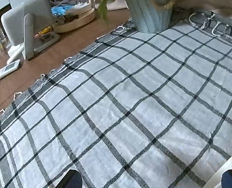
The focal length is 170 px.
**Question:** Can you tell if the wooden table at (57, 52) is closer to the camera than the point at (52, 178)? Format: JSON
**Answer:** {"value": false}

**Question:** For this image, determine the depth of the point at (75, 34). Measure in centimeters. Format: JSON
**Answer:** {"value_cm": 54.4}

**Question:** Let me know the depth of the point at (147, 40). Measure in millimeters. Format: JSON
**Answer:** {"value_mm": 395}

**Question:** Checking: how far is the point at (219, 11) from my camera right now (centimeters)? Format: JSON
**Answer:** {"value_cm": 36.3}

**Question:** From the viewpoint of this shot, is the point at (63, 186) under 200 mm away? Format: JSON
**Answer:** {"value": true}

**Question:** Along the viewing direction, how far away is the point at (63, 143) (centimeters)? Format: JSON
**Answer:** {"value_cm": 24.3}

